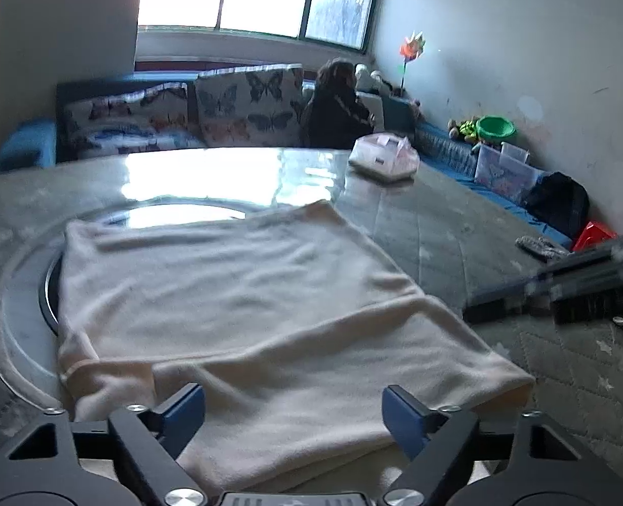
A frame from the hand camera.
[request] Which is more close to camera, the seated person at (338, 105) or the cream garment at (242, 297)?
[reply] The cream garment
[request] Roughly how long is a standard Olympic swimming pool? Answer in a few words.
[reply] 50 metres
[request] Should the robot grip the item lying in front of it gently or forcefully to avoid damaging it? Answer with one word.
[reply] Gently
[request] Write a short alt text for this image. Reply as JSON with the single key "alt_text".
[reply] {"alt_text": "A pale piece of fabric lies partly folded on a table in front of a two-part gripper, with a sofa and a window in the background."}
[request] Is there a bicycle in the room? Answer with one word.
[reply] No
